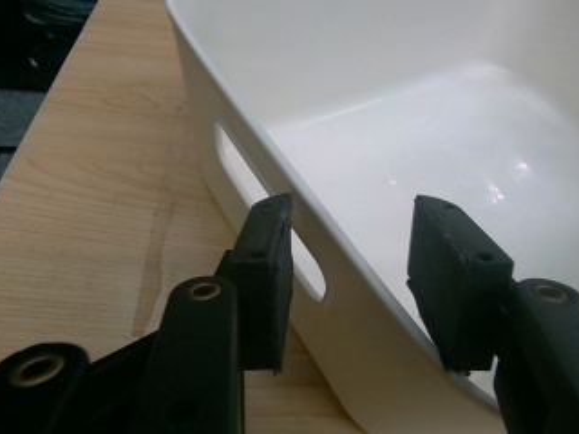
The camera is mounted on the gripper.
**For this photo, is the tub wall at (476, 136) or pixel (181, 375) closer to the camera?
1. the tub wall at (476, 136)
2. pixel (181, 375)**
2

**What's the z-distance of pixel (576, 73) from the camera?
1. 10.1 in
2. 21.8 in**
1

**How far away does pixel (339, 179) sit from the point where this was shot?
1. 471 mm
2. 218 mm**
2

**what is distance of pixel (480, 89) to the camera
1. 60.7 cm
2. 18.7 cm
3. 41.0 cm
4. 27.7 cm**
4

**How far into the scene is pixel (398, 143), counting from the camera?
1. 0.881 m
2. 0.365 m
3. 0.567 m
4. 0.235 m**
4

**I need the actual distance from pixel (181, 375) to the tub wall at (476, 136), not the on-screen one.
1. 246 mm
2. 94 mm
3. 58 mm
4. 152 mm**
1

